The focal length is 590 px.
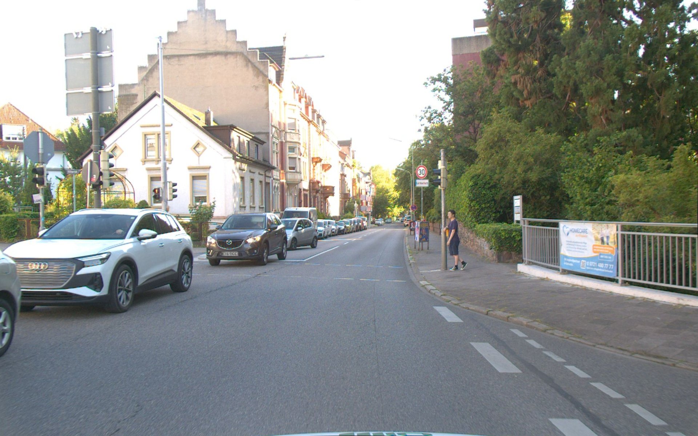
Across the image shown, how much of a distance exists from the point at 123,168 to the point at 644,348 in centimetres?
4049

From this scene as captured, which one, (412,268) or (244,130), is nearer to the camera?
(412,268)

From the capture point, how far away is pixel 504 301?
1072 cm

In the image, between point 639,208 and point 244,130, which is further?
point 244,130

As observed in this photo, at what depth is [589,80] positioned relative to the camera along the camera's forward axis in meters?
23.5

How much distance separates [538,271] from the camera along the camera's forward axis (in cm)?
1424

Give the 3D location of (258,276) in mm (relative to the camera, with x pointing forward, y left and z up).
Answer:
(15368, 2516, -1544)

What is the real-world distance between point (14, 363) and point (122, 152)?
1527 inches

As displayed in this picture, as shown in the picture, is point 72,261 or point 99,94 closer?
point 72,261

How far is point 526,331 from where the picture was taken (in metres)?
8.37

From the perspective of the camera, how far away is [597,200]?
16208mm

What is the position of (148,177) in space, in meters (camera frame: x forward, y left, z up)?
(41.91, 14.71, 2.53)

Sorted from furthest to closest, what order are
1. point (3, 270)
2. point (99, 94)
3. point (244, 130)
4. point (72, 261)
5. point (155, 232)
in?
1. point (244, 130)
2. point (99, 94)
3. point (155, 232)
4. point (72, 261)
5. point (3, 270)

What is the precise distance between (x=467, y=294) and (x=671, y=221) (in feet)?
13.5

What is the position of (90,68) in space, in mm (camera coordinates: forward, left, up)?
(18229, 8208, 4309)

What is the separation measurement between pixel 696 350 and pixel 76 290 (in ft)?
27.3

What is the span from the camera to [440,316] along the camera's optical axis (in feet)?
30.9

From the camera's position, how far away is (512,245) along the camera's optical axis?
1807 centimetres

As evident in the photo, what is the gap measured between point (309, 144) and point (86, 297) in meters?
65.7

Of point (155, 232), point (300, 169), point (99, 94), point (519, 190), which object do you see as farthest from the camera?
point (300, 169)

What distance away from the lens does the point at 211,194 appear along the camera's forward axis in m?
41.4

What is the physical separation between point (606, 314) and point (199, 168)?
35.9 m

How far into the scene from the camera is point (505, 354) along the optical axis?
22.8 feet
